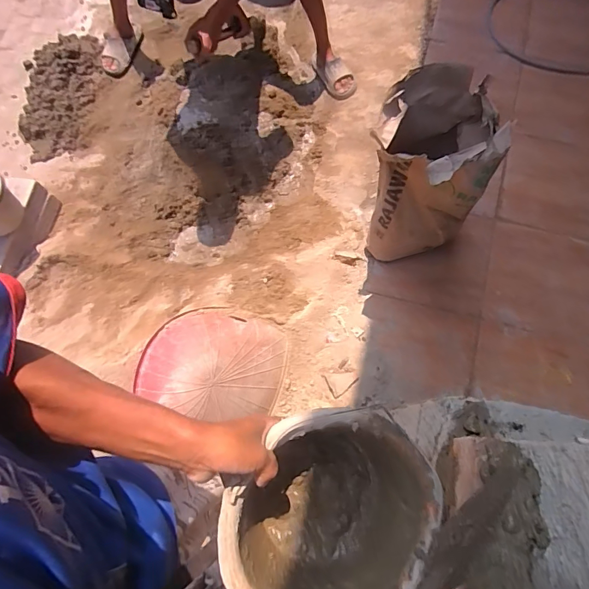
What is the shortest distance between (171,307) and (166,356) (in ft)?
1.35

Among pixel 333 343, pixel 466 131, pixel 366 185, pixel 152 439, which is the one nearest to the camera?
pixel 152 439

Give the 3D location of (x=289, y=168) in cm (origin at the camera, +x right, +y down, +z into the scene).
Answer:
(-1.7, -50.5, 164.6)

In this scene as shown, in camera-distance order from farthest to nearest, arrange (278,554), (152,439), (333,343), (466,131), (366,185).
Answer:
(366,185) > (333,343) > (466,131) > (278,554) > (152,439)

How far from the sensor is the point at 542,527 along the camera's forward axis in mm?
393

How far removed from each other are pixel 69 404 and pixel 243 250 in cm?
127.6

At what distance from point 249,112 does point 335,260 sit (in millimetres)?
717

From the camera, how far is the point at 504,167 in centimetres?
146.7

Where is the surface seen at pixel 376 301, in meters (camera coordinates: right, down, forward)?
(0.284, 0.025, 1.380)

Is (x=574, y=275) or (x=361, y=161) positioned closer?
(x=574, y=275)

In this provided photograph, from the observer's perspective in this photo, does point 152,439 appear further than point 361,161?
No

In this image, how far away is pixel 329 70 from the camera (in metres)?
1.71

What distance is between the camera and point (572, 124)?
1.49 meters

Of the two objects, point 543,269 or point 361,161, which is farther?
point 361,161

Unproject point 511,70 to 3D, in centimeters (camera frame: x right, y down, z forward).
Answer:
(84.0, -86.5, 155.2)

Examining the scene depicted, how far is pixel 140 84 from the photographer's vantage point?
1.86m

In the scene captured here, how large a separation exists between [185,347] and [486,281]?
3.227ft

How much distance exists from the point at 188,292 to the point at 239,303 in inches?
11.89

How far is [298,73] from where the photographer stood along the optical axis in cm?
180.3

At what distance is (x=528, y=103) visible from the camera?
1.51 m

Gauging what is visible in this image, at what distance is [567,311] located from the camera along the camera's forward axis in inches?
50.77

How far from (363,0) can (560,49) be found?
2.840ft

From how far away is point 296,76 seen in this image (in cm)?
175.1
